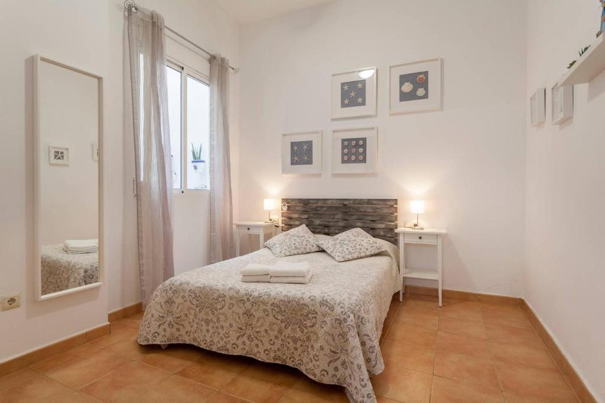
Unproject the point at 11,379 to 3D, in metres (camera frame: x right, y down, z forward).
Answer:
(-1.73, 1.06, 1.89)

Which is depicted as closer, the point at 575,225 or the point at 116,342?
the point at 575,225

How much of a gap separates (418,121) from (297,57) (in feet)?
5.85

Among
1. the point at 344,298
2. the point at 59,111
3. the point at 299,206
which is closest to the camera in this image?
the point at 344,298

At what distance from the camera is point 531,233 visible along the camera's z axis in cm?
293

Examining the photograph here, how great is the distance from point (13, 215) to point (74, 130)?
2.30 ft

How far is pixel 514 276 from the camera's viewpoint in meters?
3.22

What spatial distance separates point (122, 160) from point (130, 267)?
98 centimetres

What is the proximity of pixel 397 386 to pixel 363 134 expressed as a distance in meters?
2.70

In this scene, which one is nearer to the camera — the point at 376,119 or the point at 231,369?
the point at 231,369

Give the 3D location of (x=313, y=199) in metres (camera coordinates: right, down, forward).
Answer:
(0.14, -0.02, 3.97)

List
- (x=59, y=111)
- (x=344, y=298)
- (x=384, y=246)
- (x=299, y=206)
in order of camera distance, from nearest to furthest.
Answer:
1. (x=344, y=298)
2. (x=59, y=111)
3. (x=384, y=246)
4. (x=299, y=206)

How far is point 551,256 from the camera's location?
2.34m

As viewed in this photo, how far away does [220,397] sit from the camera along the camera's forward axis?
1.75 metres

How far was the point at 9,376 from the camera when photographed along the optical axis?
192cm

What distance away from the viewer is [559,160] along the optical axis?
219 centimetres

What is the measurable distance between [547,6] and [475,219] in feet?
6.34

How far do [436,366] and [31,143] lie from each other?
9.84 ft

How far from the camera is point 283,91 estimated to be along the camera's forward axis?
4242mm

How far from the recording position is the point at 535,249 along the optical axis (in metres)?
2.78

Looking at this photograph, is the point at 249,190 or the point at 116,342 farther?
the point at 249,190

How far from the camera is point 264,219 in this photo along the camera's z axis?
14.3 feet

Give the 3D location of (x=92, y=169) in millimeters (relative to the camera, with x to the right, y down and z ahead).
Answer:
(-1595, -242, 2418)
